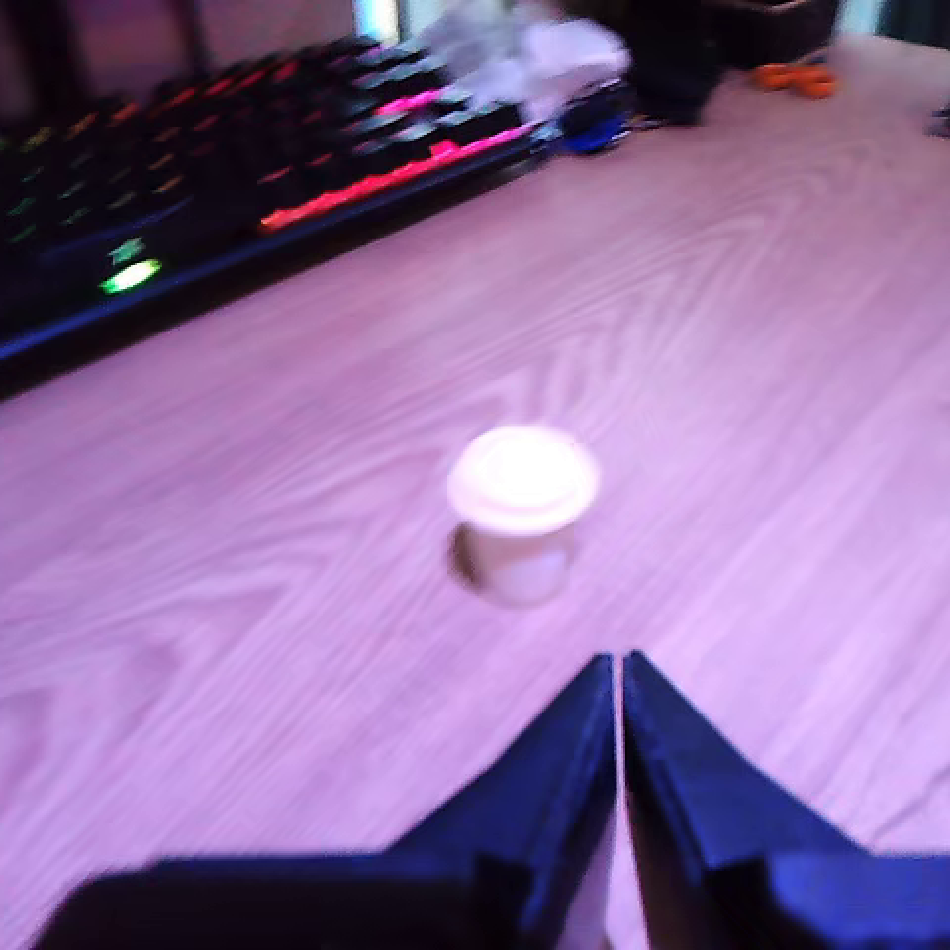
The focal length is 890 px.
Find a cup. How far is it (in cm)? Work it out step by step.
Location: (523, 483)
Edge pixels: (485, 588), (543, 428)
Size in the image = √((543 − 485)² + (588 − 428)²) = 170 px
True size ≈ 4.7 cm
Distance = focal length × true size / size in the image = 890 × 4.7 / 170 = 24.6 cm
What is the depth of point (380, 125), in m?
0.409
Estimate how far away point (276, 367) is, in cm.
33.0
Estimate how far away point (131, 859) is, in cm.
19.1
